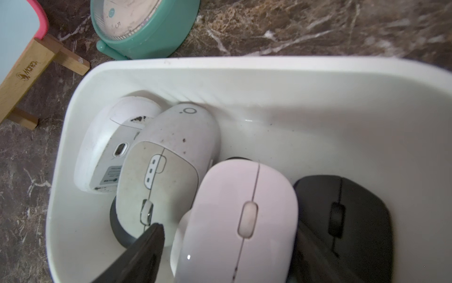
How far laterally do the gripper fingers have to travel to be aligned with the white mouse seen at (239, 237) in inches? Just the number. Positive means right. 0.3
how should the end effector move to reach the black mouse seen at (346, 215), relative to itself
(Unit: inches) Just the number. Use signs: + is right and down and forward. (2.7, -0.5, 0.1)
